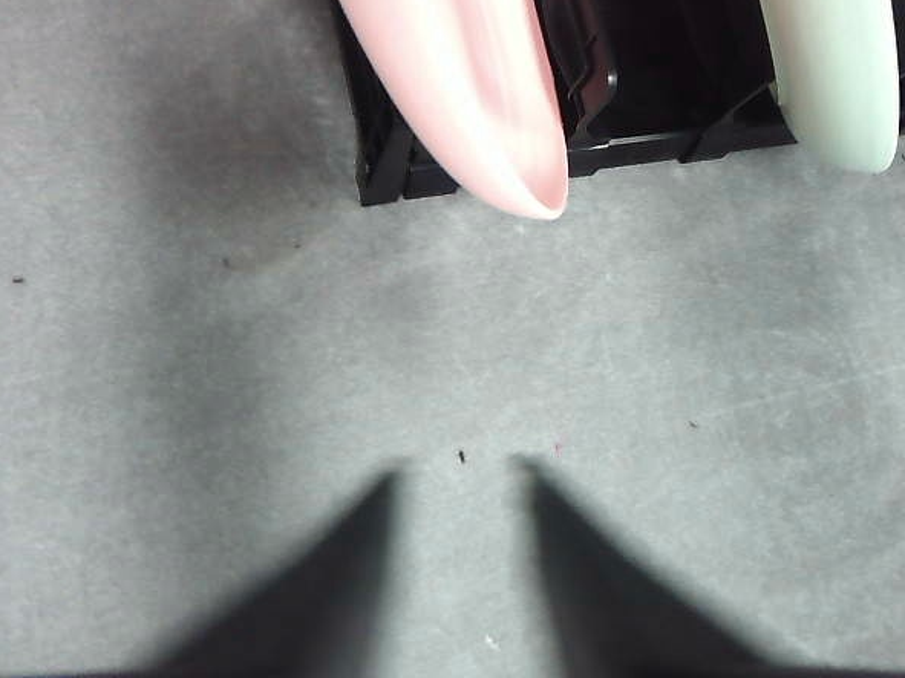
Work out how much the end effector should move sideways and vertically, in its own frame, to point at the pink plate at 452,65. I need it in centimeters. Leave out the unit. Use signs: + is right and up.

-0.4, 6.8

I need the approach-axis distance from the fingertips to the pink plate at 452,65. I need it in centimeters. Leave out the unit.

6.6

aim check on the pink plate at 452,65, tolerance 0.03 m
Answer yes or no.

No.

